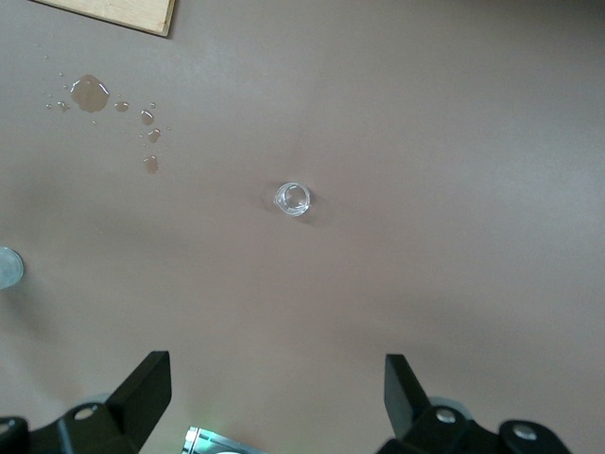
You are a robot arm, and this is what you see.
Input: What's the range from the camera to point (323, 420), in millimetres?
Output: 641 mm.
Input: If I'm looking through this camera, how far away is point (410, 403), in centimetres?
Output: 11.5 cm.
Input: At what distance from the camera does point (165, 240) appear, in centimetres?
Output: 61.3 cm.
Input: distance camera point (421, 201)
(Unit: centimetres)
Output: 56.6 cm.
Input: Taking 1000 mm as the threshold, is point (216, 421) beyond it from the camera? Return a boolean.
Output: False
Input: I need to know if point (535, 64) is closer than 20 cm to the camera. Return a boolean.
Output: False
